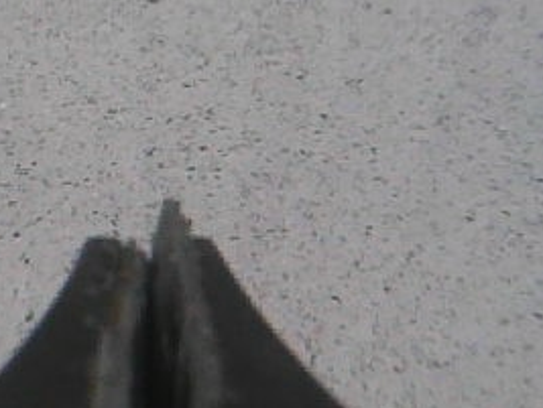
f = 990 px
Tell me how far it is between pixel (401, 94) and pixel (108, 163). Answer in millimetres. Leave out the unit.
116
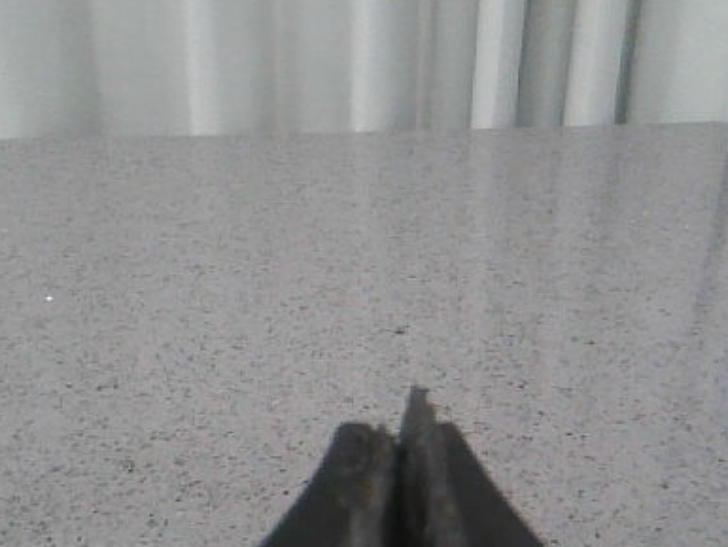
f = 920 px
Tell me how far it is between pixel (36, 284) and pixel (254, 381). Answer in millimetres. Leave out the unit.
163
